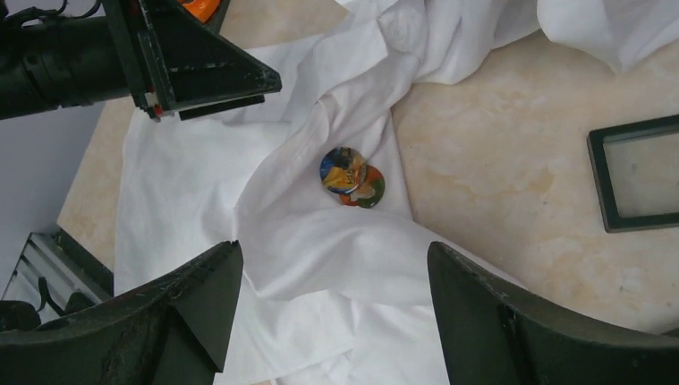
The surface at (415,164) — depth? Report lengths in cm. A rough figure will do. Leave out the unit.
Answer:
35
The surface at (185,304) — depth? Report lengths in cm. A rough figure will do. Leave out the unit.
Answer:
10
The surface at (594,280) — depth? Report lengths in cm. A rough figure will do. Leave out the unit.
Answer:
26
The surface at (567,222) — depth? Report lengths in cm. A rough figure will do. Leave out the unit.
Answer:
27
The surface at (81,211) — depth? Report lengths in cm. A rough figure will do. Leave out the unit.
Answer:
61
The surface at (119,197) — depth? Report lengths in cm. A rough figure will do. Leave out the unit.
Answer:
57
